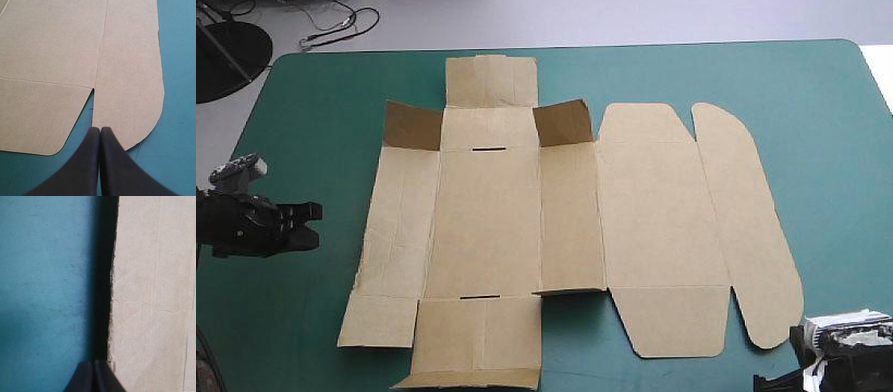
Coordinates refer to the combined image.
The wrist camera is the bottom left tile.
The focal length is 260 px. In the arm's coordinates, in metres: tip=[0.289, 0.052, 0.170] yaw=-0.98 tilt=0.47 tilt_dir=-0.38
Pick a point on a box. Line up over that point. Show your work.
Box: pixel (162, 303)
Spot straight below the gripper: (46, 341)
Error right in the image ≈ 0.109 m
Error up in the image ≈ 0.024 m
Image right, in the arm's axes = (cos(yaw), sin(yaw)) = (cos(-0.98), sin(-0.98)) = (0.557, -0.830)
Image up, in the arm's axes = (-sin(yaw), cos(yaw)) = (0.830, 0.557)
Move = error right × image right + error up × image up = 0.109 × (0.557, -0.830) + 0.024 × (0.830, 0.557) = (0.081, -0.077) m
Goal = tip + move = (0.289, 0.052) + (0.081, -0.077) = (0.370, -0.025) m
Distance to move = √(0.081² + (-0.077)²) = 0.112 m
Lined up already (within 0.02 m)? 0.112 ≥ 0.02, so no
